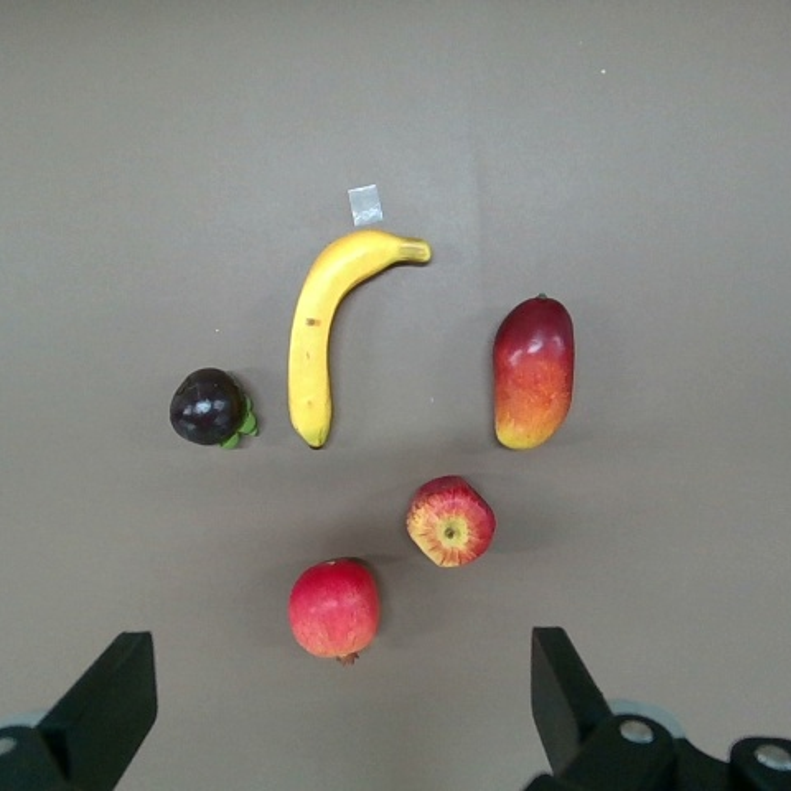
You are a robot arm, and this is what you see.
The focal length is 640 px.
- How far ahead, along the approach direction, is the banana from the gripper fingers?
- 35.1 cm
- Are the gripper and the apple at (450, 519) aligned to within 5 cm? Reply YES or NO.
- NO
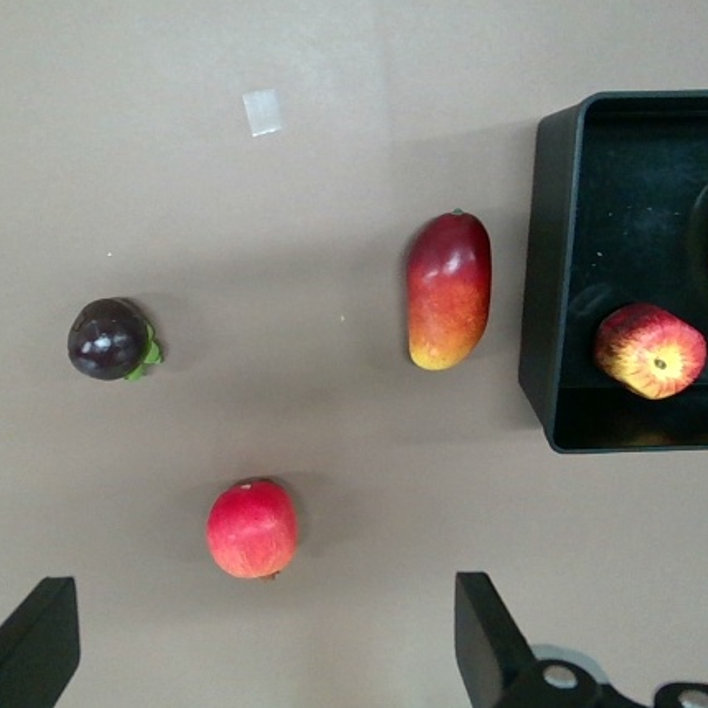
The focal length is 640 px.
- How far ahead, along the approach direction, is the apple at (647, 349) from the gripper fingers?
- 30.3 cm
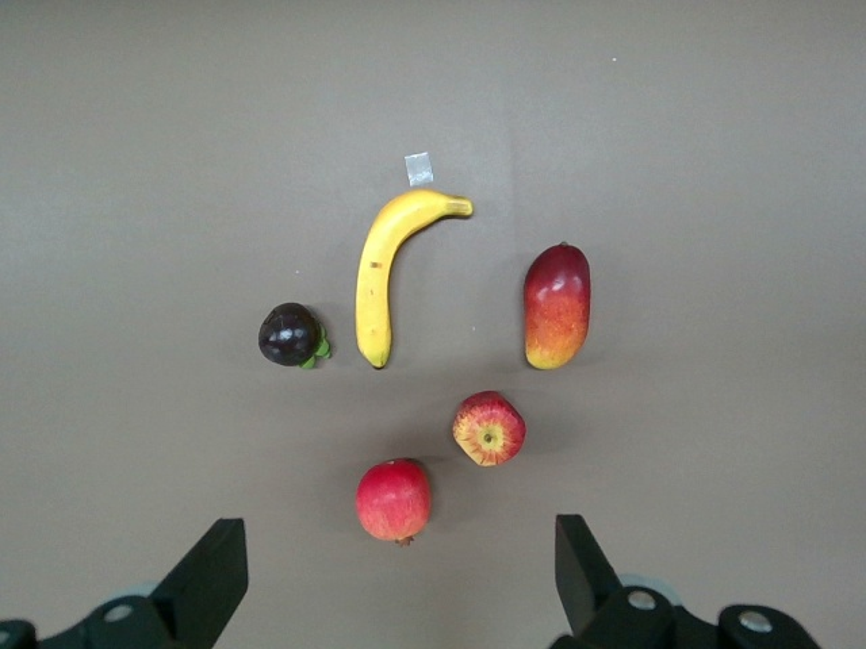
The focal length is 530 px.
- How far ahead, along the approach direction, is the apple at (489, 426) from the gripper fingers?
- 33.3 cm
